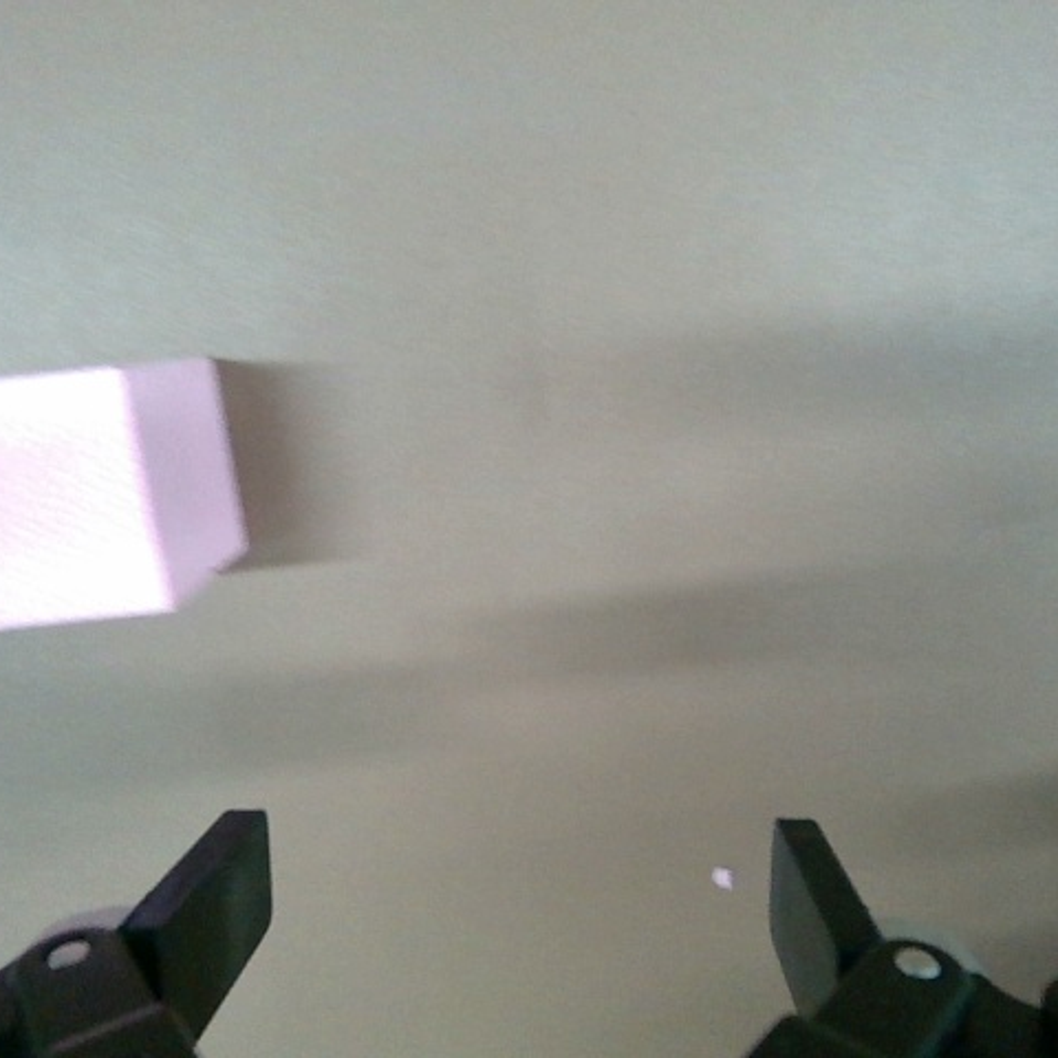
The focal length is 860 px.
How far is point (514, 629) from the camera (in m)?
0.282
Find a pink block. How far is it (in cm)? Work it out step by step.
Position in the image: (62, 497)
Edge pixels: (46, 374), (71, 620)
Size in pixels = sqrt((71 - 46)^2 + (620 - 374)^2) = 247 px
Real size ≈ 5.9 cm
Depth = focal length * real size / size in pixels = 860 * 5.9 / 247 = 20.5 cm
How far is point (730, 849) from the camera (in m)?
0.305
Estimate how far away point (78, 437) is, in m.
0.199
